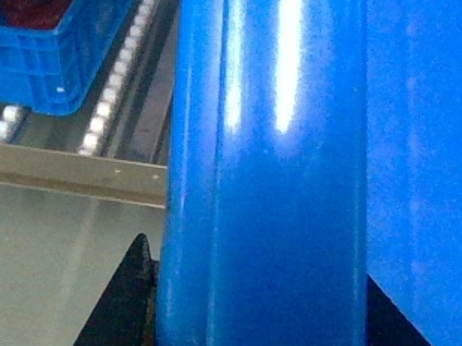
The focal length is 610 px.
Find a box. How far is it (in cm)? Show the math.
Pixel: (271, 117)
Edges: (175, 101), (364, 101)
Size in the image = 364 − 175 = 189 px
True size ≈ 2.1 cm
Depth = focal length × true size / size in the image = 610 × 2.1 / 189 = 6.8 cm
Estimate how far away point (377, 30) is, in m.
0.23
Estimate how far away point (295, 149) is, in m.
0.07
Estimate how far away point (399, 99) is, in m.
0.22
